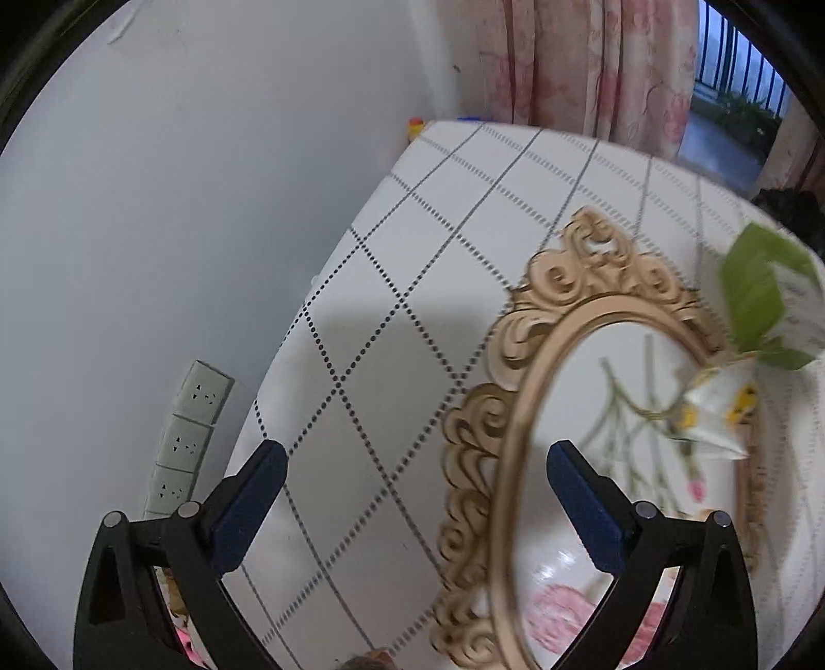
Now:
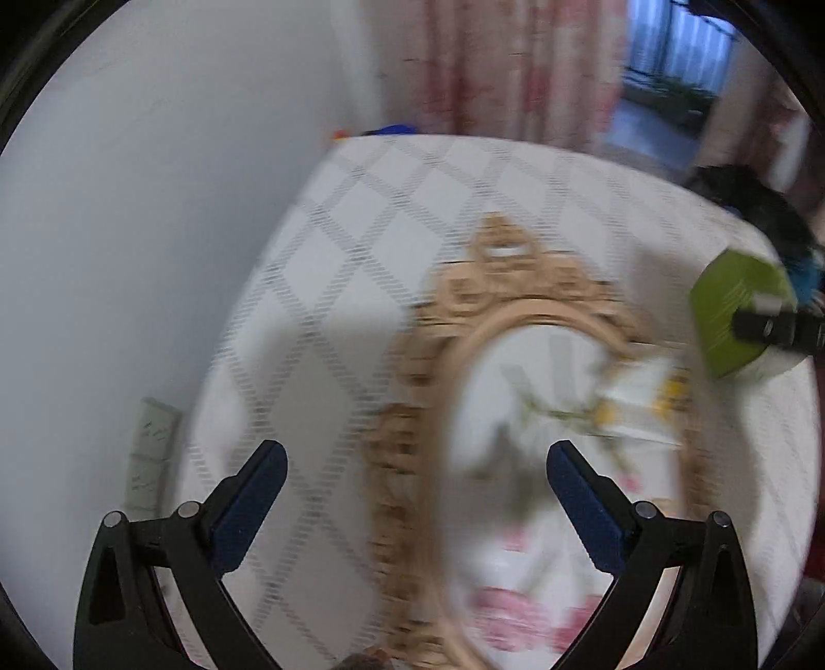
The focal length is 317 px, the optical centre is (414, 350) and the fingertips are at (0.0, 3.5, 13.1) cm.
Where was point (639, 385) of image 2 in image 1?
[715, 393]
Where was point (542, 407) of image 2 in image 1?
[629, 405]
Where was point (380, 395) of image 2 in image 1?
[469, 374]
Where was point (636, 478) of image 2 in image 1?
[703, 485]
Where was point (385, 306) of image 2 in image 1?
[477, 287]
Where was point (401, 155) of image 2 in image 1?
[491, 140]
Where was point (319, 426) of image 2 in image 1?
[401, 401]
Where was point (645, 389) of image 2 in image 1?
[719, 397]
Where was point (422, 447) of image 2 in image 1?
[506, 430]
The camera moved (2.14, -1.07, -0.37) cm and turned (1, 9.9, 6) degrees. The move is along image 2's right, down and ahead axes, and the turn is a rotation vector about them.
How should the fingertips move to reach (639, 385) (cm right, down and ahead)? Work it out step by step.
Match in image 1: (715, 393)
Lens distortion: too large to triangulate
Depth ≈ 15.3 cm
Right of the camera ≈ 13.4 cm
Down from the camera ≈ 2.1 cm
From the fingertips = (right, down, depth) - fingertips = (13.4, 2.1, 15.3) - (0.0, 3.5, 13.1) = (13.4, -1.4, 2.2) cm
Between the fingers? no
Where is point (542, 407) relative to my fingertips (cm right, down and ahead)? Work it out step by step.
Match in image 1: (629, 405)
Lens distortion: noticeable, but triangulation still works here
With the camera's turn undone = (629, 405) rotated by (-1, -9.9, -6) degrees = (561, 387)
Parallax in y = 387 - 407 = -20 px
Pixels from centre = 387 - 350 = 37 px
Depth = (focal length × move down - pixels from centre × move ahead) / parallax = (317 × (-1.07) - 37 × (-0.37)) / (-20) = (-339.19 - (-13.69)) / (-20) = -325.5 / (-20) = 16.3 cm
Right of the camera ≈ 7.0 cm
Down from the camera ≈ 3.2 cm
From the fingertips = (right, down, depth) - fingertips = (7.0, 3.2, 16.3) - (0.0, 3.5, 13.1) = (7.0, -0.3, 3.2) cm
Between the fingers? no
